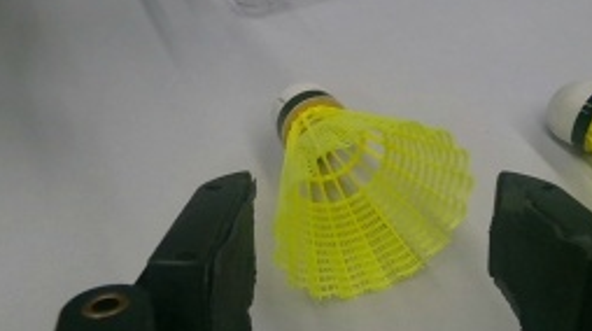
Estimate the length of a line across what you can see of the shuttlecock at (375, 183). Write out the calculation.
Real size ≈ 5.9 cm
Opposite edges: (362, 292), (383, 117)
Size in pixels = sqrt((383 - 362)^2 + (292 - 117)^2) = 176 px
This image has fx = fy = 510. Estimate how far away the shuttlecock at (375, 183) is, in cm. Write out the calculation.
Depth = focal length * real size / size in pixels = 510 * 5.9 / 176 = 17.1 cm
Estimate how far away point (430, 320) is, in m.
0.17
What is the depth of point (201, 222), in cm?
8.0
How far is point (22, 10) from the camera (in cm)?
24.5
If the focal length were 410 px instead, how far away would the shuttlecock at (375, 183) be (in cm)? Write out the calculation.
Depth = focal length * real size / size in pixels = 410 * 5.9 / 176 = 13.7 cm
